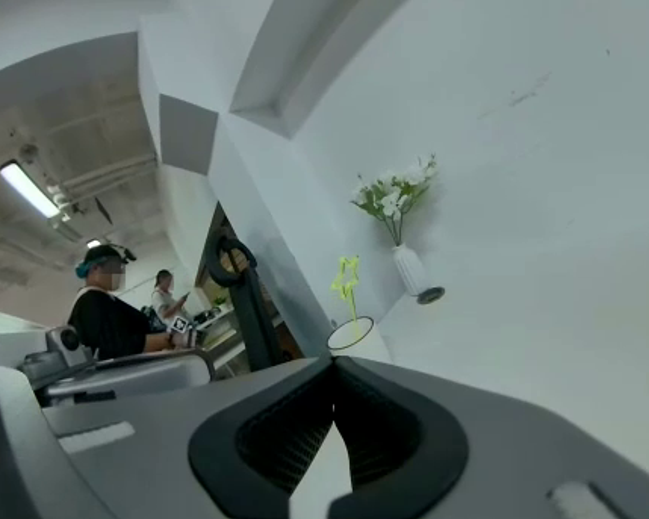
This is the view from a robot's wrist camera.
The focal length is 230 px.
I'd like the distance from the camera to the cup located at (351,333). Give it in mm. Number only. 338
How far are the cup located at (351,333) and the surface at (242,347) from each other in mm? Number only. 927
Could you tell me how far apart the surface at (203,377) and the surface at (456,146) really are in mm? Number only. 502
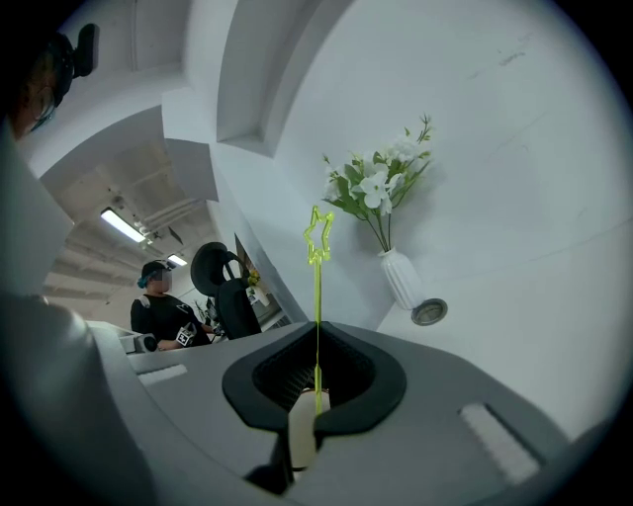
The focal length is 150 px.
I'd like the distance from the camera to the surface at (354,243). Give it in mm. Number only. 402
How far are the surface at (190,248) and the surface at (354,243) from each other in mm? Number only. 5094
Could you tell me how far apart the surface at (433,165) and the surface at (290,205) really are in mm? Number only. 393
